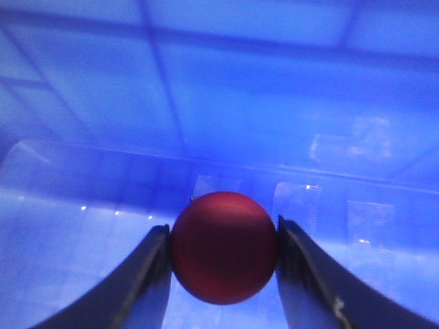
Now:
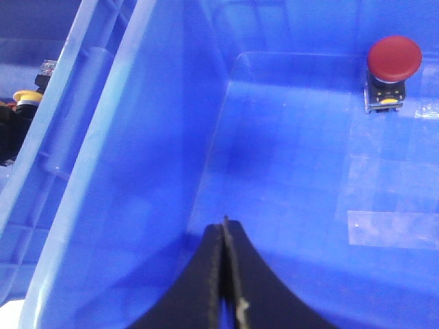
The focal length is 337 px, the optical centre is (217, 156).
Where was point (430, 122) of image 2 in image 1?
hidden
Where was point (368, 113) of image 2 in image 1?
hidden
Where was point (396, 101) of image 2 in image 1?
hidden
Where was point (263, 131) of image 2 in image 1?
[37, 284]
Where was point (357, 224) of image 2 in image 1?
out of view
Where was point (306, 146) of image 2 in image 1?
hidden
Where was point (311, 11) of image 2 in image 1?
[102, 102]
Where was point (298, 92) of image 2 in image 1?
[103, 212]
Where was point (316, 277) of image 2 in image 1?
out of view
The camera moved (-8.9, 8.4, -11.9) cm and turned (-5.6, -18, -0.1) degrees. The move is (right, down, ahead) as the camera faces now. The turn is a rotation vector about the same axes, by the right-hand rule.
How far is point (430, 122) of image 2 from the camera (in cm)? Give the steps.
Match in image 1: hidden, so can't triangulate
Depth by eye ≈ 31.6 cm
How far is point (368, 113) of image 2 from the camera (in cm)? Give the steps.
Match in image 1: hidden, so can't triangulate
Depth by eye ≈ 33.6 cm
